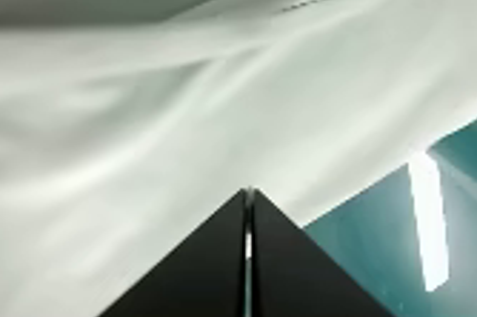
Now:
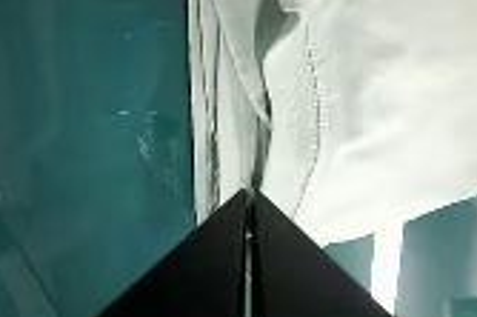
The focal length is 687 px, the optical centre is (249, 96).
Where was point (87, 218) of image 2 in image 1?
out of view
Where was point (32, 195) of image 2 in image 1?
out of view
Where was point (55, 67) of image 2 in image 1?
out of view
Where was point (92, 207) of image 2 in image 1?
out of view
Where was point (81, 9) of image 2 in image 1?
out of view
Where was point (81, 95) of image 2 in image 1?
out of view
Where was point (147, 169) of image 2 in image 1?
out of view
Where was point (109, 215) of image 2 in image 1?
out of view
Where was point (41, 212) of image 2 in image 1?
out of view
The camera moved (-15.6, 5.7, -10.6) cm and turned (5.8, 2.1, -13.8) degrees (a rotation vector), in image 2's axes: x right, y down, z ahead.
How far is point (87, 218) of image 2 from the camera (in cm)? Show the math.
Match in image 1: out of view, so can't triangulate
Depth ≈ 32.2 cm
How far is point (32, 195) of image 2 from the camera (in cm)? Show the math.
Match in image 1: out of view, so can't triangulate
Depth ≈ 30.5 cm
